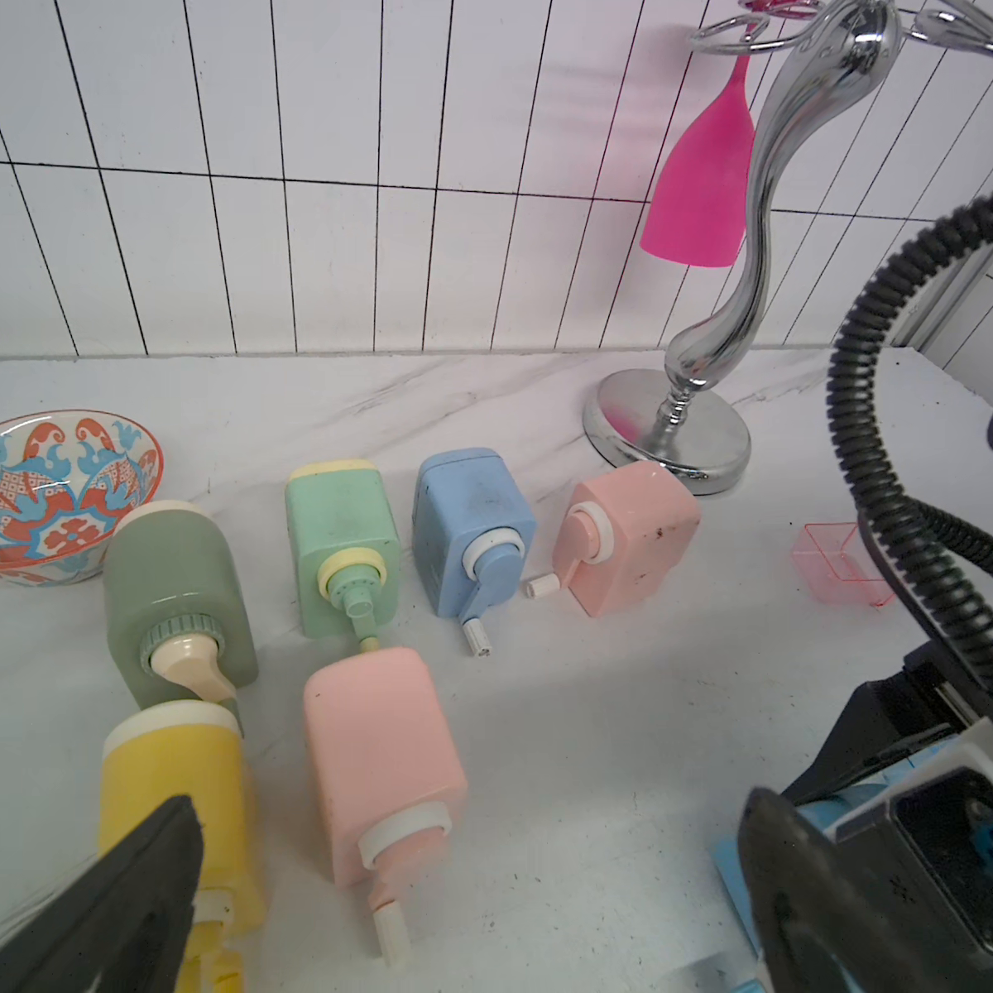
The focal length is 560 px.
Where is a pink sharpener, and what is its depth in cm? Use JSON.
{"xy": [383, 753], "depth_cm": 20.8}
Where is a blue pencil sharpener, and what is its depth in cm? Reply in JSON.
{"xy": [472, 511], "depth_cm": 29.7}
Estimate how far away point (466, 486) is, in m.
0.307
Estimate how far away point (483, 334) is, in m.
0.583
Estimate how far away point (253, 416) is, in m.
0.444
